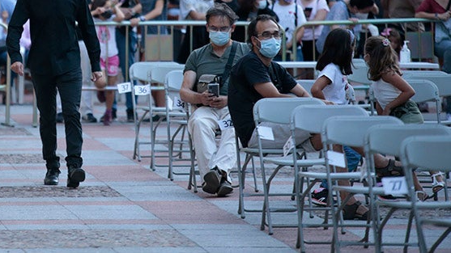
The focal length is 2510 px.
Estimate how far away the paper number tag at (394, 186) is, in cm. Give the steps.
Endpoints: (382, 186), (407, 186)
Real size: about 13.7 cm
Size in pixels = 407 - 382 = 25 px
Depth = focal length * real size / size in pixels = 2510 * 13.7 / 25 = 1375.5 cm
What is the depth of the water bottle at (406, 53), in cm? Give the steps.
Endpoints: (405, 40), (405, 63)
Real size: about 23.5 cm
Size in pixels = 63 - 40 = 23 px
Depth = focal length * real size / size in pixels = 2510 * 23.5 / 23 = 2564.6 cm
